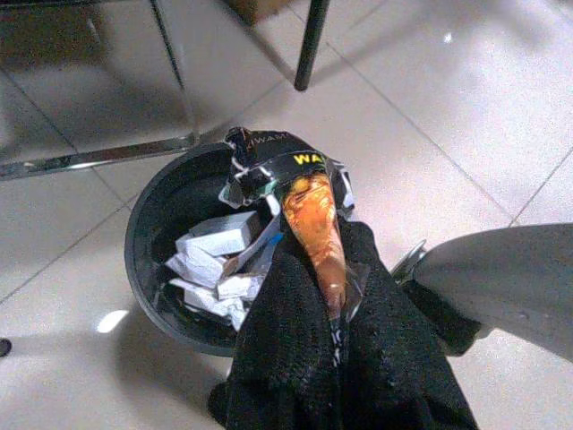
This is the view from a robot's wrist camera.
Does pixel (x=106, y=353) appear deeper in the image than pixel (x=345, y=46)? No.
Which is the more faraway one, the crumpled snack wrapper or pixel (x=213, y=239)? It would be pixel (x=213, y=239).
